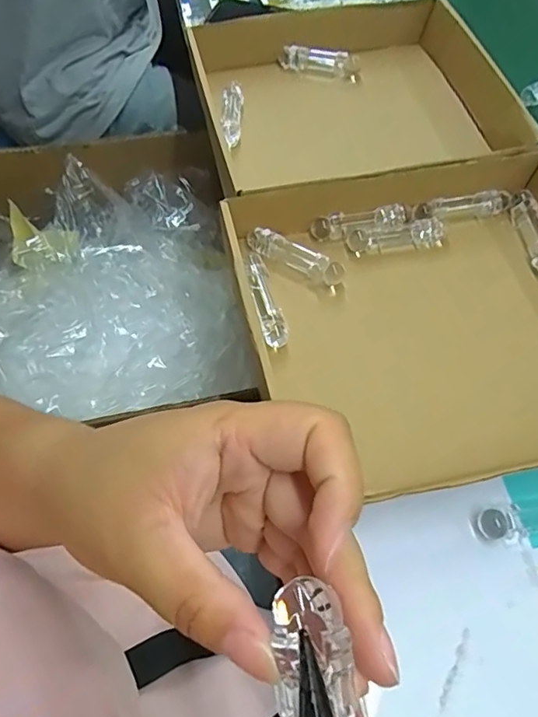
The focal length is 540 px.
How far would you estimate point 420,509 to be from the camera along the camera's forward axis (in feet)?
1.29

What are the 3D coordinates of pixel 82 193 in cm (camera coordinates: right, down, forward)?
(-24.5, -21.7, 70.6)

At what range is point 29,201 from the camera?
775 mm

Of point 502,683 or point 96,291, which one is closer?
point 502,683

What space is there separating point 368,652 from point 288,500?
4.8 cm

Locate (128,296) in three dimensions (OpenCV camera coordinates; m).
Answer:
(-0.176, -0.077, 0.670)

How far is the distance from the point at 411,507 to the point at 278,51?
55.0 cm

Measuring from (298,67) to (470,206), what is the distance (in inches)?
11.09

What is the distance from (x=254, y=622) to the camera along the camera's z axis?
14.7 cm

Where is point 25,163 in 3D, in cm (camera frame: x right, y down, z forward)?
(-32.9, -26.2, 72.3)

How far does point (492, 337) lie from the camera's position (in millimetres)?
488

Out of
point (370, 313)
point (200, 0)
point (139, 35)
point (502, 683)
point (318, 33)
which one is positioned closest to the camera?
point (502, 683)

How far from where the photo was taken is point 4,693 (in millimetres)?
203

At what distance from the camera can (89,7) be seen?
2.509 ft

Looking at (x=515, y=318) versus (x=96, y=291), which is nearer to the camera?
(x=515, y=318)

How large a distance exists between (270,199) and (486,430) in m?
0.28

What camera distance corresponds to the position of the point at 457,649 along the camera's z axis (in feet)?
1.14

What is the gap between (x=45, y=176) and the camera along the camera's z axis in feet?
2.45

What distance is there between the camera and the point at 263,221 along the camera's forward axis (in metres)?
0.50

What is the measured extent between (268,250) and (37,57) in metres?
0.54

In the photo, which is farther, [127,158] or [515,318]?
[127,158]

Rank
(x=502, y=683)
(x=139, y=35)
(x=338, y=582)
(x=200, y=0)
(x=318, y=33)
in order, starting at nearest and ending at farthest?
(x=338, y=582) → (x=502, y=683) → (x=318, y=33) → (x=200, y=0) → (x=139, y=35)

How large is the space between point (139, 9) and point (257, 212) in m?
0.62
